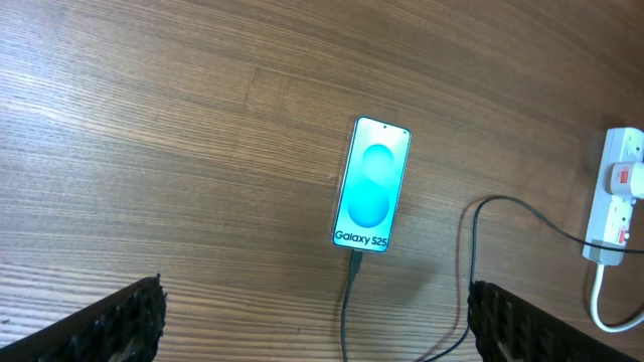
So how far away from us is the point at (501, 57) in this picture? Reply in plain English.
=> The point at (501, 57) sits 43 cm from the camera.
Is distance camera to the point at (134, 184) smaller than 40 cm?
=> yes
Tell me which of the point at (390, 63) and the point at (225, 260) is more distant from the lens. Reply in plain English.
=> Between the point at (225, 260) and the point at (390, 63), the one that lies farther from the camera is the point at (390, 63).
